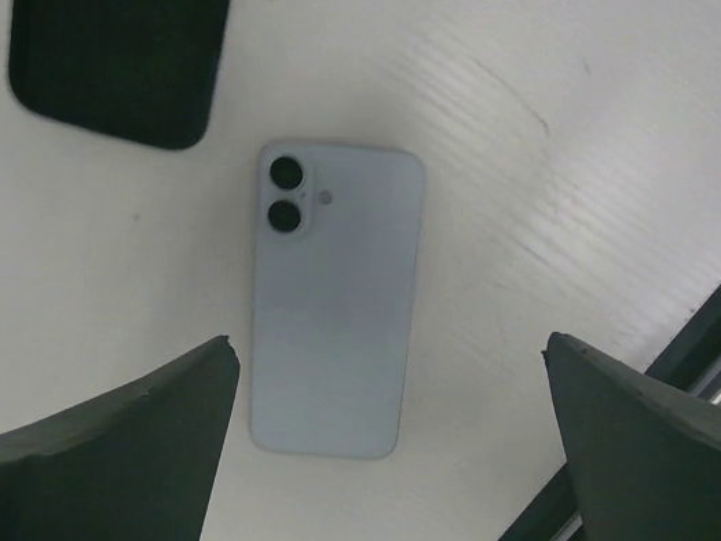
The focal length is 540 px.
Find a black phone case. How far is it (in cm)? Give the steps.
Location: (117, 32)
Opposite edges: (12, 35), (220, 49)
Apparent span = sqrt((220 - 12)^2 + (49 - 35)^2) = 208 px
True span: about 8.2 cm
Depth = focal length * true span / apparent span = 540 * 8.2 / 208 = 21.3 cm
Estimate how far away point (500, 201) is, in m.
0.232
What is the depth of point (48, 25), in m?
0.206
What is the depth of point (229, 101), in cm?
21.9
